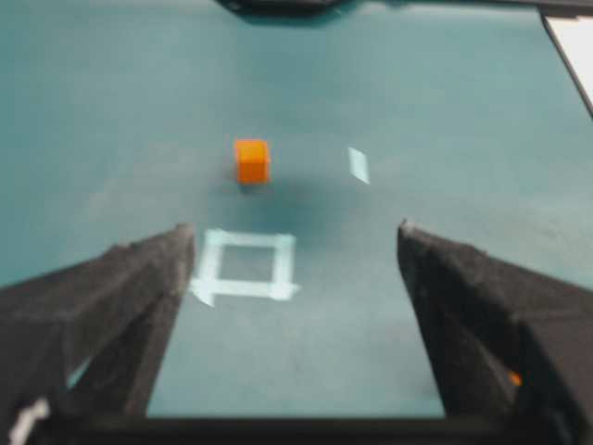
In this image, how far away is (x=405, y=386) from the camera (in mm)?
371

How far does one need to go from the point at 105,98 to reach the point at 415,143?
0.29 meters

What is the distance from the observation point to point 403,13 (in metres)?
0.68

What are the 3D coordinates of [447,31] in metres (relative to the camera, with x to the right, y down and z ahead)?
(0.182, -0.209, 0.660)

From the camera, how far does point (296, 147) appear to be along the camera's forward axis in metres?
0.52

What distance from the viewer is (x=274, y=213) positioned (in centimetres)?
46.9

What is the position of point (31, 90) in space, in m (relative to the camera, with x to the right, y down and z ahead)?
(-0.240, -0.121, 0.555)

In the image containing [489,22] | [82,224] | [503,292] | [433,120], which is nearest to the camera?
[503,292]

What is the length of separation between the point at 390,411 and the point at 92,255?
0.23 m

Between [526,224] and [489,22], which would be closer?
[526,224]

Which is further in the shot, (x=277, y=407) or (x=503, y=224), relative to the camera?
(x=503, y=224)

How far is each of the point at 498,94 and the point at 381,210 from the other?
211 mm

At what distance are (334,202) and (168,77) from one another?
22.3 centimetres

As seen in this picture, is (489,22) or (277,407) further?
(489,22)

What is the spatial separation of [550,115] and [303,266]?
1.013 ft

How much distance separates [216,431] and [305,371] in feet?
1.00

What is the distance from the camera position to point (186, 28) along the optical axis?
64.0 centimetres

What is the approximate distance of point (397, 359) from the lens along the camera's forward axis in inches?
15.07

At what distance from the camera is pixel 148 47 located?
61.2cm

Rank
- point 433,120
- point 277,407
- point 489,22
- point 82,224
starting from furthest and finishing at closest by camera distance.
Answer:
point 489,22
point 433,120
point 82,224
point 277,407

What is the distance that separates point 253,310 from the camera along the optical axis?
1.329 ft

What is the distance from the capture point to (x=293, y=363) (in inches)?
14.90

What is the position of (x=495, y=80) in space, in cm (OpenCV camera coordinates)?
(21.4, -14.2, 60.2)
